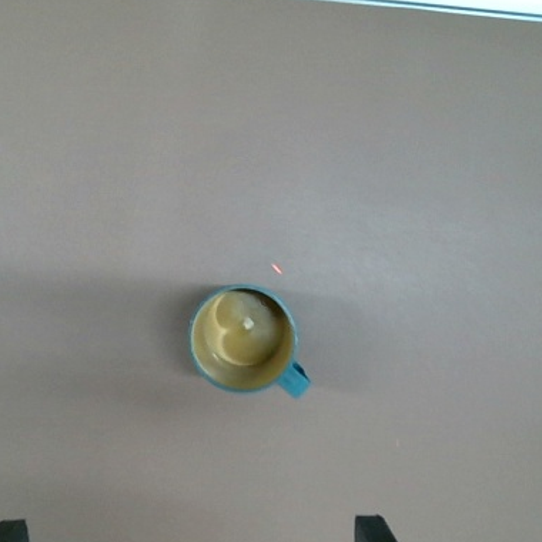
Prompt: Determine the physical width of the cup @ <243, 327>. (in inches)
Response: ~4 in

